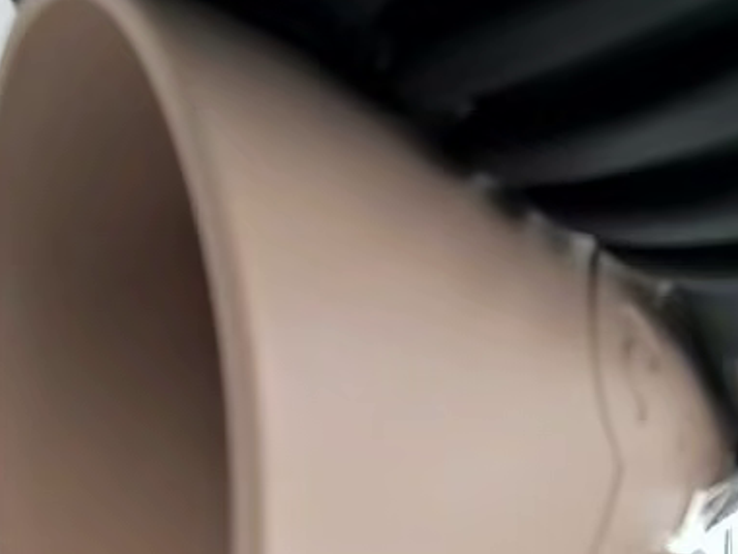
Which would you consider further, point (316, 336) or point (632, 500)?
point (632, 500)

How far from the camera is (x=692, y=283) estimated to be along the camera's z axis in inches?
3.31

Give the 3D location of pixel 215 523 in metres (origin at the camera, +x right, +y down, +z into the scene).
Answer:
(-0.027, 0.043, 0.099)

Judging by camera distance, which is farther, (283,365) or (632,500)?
(632,500)

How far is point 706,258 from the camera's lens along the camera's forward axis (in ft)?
0.260

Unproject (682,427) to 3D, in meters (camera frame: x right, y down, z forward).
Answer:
(0.051, 0.025, 0.099)

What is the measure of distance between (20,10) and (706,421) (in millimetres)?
116

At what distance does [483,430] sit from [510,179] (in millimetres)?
30

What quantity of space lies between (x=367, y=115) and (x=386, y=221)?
1.4 centimetres

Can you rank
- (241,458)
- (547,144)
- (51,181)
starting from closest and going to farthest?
(241,458) < (547,144) < (51,181)

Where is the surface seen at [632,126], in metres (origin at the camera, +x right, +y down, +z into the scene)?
(0.026, -0.015, 0.065)

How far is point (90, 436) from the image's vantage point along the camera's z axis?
10.0 cm

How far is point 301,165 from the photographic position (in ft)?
0.192

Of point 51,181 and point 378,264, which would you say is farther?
point 51,181

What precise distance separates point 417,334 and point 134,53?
0.145 ft

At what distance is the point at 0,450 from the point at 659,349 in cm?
10.7

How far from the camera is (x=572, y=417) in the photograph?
78mm

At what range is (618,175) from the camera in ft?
0.240

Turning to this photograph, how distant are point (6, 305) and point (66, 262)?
12mm

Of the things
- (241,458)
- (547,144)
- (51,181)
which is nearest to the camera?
(241,458)

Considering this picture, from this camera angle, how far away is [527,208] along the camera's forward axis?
0.081 m

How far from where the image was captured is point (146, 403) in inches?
4.17

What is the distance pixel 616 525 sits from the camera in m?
0.088
